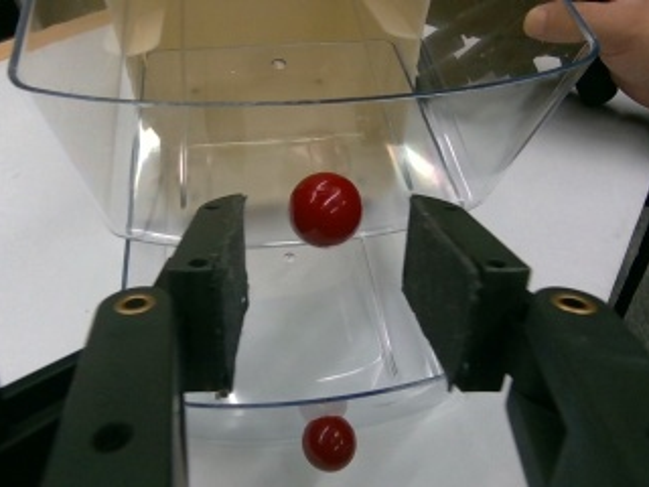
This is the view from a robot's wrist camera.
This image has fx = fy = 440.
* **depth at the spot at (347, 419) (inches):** 7
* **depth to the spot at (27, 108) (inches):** 13
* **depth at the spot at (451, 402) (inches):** 7
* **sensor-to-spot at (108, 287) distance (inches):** 9
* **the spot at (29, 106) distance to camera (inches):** 13
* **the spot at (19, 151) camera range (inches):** 11
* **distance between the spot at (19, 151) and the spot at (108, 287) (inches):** 6
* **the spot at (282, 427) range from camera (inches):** 7
